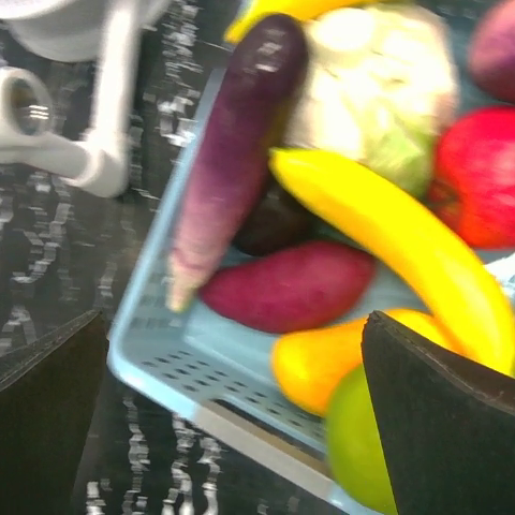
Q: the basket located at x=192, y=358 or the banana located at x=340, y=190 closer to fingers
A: The closer one is the banana.
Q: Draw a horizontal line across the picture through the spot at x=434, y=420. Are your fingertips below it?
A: No.
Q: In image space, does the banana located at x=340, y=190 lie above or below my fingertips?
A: In the frame, the banana located at x=340, y=190 is above the fingertips.
